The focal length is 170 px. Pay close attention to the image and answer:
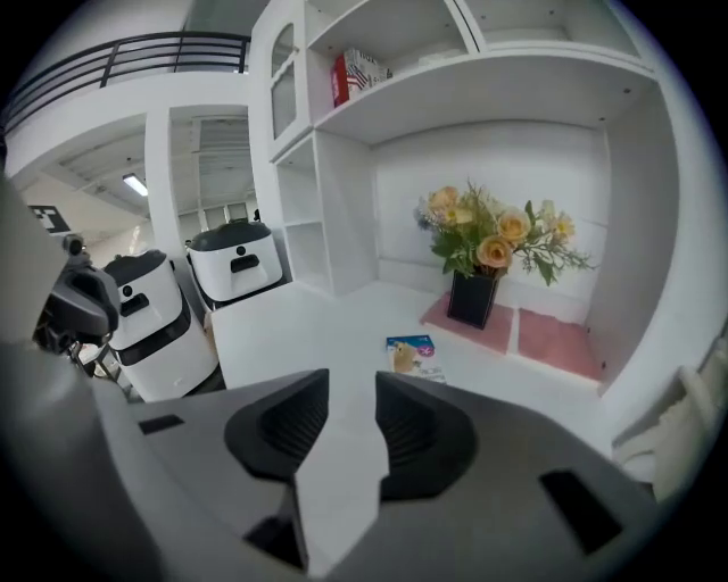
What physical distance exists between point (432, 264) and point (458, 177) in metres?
0.271

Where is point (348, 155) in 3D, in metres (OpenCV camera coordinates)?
(-0.022, -0.420, 0.452)

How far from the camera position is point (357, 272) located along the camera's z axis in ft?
1.974

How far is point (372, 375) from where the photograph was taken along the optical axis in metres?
0.277

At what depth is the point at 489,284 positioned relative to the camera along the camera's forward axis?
0.276 meters

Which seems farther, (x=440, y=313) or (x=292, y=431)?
(x=440, y=313)

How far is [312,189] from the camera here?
675 mm

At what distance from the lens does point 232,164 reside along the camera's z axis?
257.9 cm

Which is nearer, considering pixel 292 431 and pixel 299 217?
pixel 292 431

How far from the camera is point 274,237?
1.355 metres

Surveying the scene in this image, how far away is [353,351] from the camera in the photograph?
1.100ft

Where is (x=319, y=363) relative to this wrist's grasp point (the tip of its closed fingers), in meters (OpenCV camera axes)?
(-0.064, 0.089, 0.206)

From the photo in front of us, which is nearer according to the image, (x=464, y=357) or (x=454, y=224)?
(x=454, y=224)

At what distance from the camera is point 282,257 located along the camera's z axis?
128.2cm

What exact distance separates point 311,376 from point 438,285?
52.4cm

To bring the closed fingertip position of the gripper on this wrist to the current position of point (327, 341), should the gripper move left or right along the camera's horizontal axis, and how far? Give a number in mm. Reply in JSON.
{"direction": "left", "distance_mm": 57}

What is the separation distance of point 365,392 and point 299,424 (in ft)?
0.675

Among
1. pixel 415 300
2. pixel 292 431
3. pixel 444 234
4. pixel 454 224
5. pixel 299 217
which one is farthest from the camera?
pixel 299 217

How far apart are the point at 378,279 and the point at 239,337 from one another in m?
0.524

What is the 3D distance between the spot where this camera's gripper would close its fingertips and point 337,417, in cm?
16.8

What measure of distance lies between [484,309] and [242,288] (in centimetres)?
110.3

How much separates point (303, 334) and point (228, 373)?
18.7 cm

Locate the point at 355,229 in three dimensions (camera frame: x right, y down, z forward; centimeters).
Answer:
(-0.1, -20.2, 54.7)

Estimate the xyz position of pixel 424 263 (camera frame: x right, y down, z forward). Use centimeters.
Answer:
(23.1, -9.0, 54.7)

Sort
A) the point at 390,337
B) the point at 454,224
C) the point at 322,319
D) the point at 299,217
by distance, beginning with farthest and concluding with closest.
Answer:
the point at 299,217 → the point at 322,319 → the point at 390,337 → the point at 454,224

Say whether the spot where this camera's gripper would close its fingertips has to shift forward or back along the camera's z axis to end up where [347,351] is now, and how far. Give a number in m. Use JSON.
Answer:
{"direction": "forward", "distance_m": 0.228}

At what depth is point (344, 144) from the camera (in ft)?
1.408
